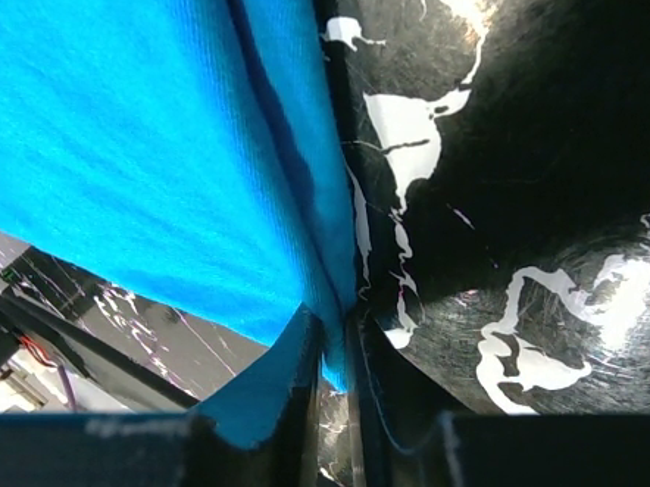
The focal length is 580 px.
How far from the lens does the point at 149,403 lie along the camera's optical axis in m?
0.460

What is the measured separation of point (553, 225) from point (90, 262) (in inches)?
6.61

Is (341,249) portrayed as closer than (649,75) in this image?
No

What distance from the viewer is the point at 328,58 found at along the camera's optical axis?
0.093m

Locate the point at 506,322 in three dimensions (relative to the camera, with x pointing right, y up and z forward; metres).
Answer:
(0.037, -0.016, 0.117)

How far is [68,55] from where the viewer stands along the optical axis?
4.68 inches

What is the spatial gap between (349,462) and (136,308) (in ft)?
0.407

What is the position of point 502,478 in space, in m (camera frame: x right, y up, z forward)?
(0.011, -0.015, 0.036)

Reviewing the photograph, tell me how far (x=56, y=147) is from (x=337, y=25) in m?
0.099

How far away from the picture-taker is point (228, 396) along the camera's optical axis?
0.283ft

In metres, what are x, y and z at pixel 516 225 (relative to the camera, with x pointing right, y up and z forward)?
(0.032, 0.003, 0.096)

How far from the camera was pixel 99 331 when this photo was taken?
375 millimetres

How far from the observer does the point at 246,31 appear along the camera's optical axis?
90 mm

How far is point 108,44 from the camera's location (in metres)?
0.108

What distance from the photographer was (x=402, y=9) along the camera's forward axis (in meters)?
0.079

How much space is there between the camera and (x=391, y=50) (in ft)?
0.277

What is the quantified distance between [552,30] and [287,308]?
0.334 ft

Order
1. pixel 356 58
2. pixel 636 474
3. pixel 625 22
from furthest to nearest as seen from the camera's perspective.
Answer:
pixel 356 58 → pixel 625 22 → pixel 636 474

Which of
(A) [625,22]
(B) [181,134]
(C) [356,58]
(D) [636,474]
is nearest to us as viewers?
(D) [636,474]

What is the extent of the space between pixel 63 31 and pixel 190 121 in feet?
0.105

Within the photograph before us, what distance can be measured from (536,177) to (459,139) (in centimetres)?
1.3

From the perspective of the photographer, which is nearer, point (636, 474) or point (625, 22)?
point (636, 474)

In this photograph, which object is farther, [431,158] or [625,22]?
[431,158]
